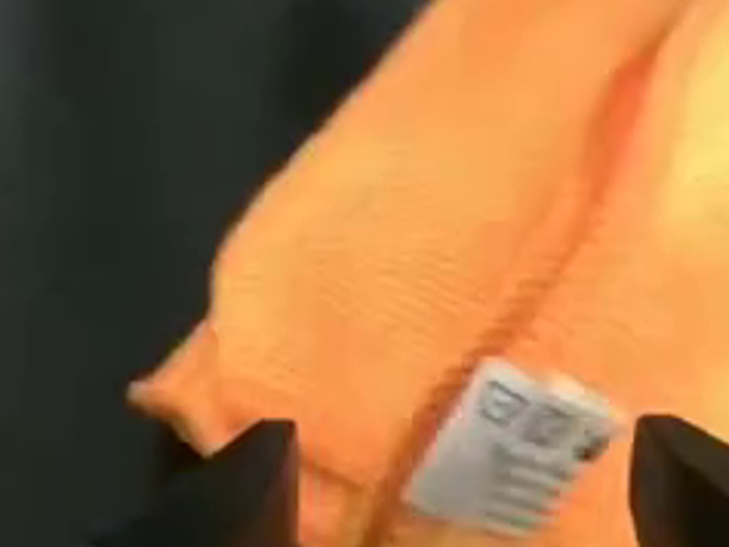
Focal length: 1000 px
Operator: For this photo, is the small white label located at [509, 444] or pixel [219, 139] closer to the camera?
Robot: the small white label located at [509, 444]
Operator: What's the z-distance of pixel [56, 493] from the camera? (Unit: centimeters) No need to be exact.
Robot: 14 cm
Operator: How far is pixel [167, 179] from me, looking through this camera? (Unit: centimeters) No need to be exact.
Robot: 18 cm
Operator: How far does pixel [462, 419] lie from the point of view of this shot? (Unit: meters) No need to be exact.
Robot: 0.13 m
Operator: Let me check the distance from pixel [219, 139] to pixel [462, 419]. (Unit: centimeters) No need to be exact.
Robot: 8 cm
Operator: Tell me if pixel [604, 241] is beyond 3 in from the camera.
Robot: yes
